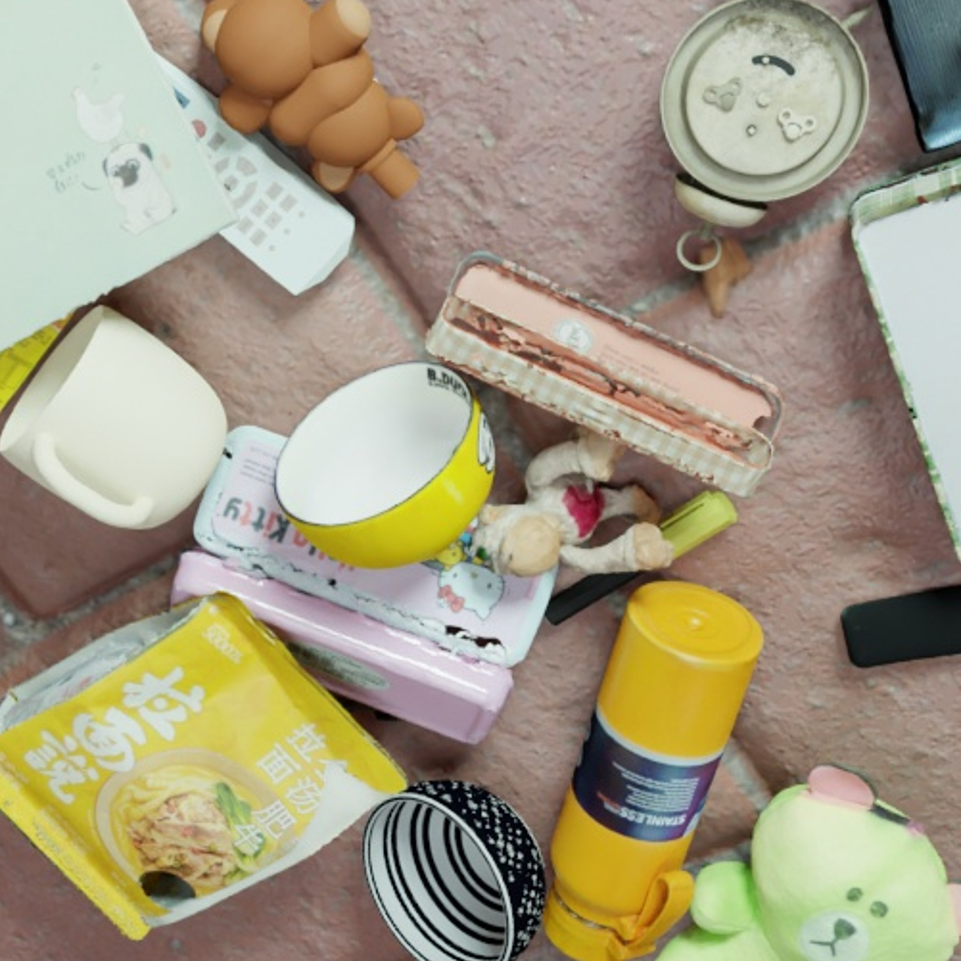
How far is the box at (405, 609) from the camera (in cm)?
98.3
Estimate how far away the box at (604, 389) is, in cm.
89.2
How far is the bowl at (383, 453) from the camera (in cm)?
92.3
